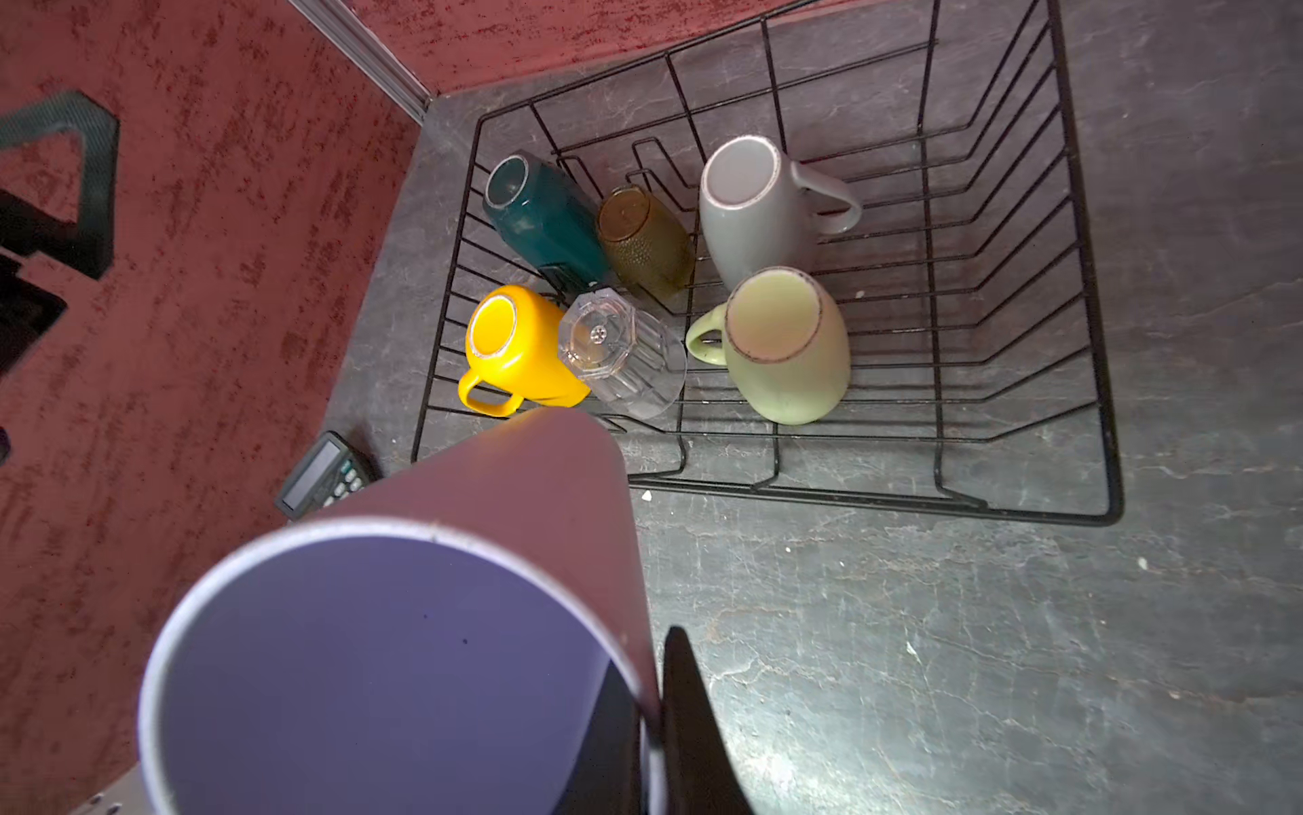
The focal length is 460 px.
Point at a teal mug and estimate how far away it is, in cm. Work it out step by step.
Position in the image: (540, 210)
Edges: (521, 256), (583, 192)
Size in pixels = √((583 − 521)² + (256 − 192)²) = 89 px
True size ≈ 7.5 cm
Depth = focal length × true size ÷ size in pixels = 460 × 7.5 ÷ 89 = 38.8 cm
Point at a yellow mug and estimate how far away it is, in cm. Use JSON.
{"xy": [513, 327], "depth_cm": 35.3}
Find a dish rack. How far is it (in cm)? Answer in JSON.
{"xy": [920, 97], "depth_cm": 39.6}
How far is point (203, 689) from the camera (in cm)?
8.0
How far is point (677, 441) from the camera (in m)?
0.41
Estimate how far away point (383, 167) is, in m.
0.73
